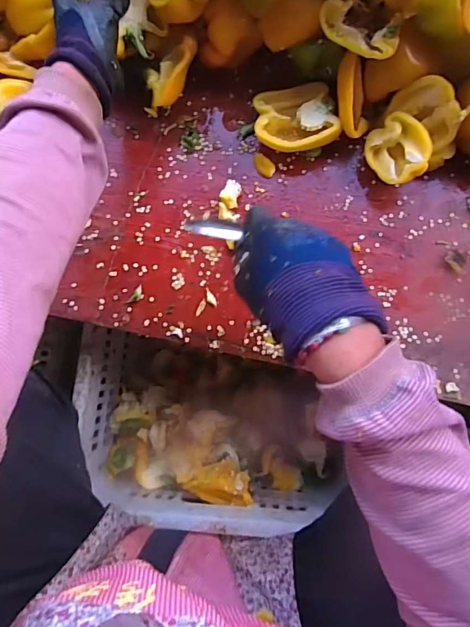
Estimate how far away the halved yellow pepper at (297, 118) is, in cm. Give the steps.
Endpoints: (254, 124), (341, 124)
Real span ≈ 9.8 cm
Apparent span = 341 − 254 = 87 px
Focal length ≈ 430 px
Distance = focal length × real span ÷ apparent span = 430 × 9.8 ÷ 87 = 48.4 cm
